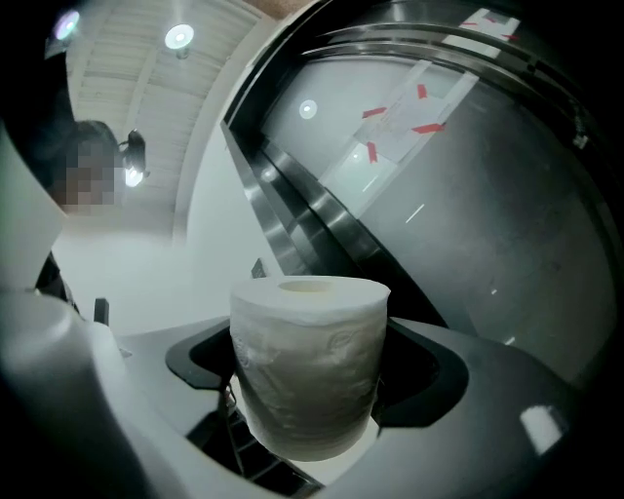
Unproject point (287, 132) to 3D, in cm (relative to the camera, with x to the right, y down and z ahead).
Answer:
(-15.6, -72.2, 77.2)

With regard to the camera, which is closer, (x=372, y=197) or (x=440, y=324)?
(x=440, y=324)

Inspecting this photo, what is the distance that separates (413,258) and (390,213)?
14.7cm

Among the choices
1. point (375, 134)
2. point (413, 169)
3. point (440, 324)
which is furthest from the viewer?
point (375, 134)

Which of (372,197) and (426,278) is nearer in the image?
(426,278)

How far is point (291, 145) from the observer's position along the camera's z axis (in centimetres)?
73.3

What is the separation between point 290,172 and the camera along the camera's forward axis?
688 millimetres

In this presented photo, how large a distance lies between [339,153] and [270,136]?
703 millimetres

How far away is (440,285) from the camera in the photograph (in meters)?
0.31

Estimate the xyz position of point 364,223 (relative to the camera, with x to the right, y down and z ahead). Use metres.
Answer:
(0.168, -0.079, 0.459)

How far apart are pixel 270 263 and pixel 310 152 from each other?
54.4cm

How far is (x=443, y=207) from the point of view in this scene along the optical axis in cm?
30.8

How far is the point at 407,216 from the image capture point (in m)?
0.37

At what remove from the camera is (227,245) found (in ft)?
2.51

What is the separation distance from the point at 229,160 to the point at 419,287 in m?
1.31

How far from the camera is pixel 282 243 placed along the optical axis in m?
0.36

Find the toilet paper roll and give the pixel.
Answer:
(307, 365)

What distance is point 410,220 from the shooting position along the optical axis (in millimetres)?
366
